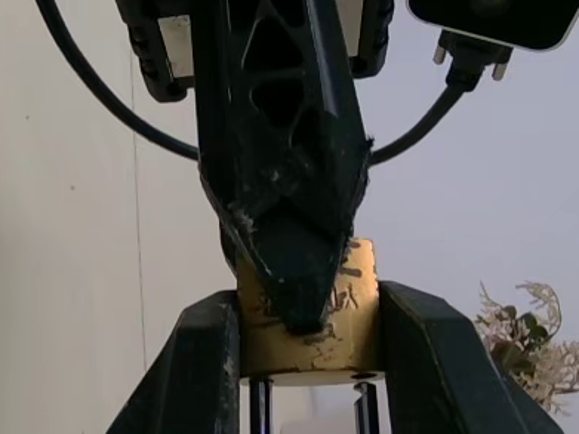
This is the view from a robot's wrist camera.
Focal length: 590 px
> How far do you reckon the brass padlock at (x=347, y=344) is from the spot at pixel (x=178, y=351), in inches?
1.0
> The spot at pixel (x=328, y=43) closer than the spot at pixel (x=178, y=351)? (yes/no)
no
> Estimate depth: the brass padlock at (x=347, y=344). Give it in inches.
3.4
> Along the viewing direction, how far away is the spot at pixel (x=348, y=311), in inches?
3.5
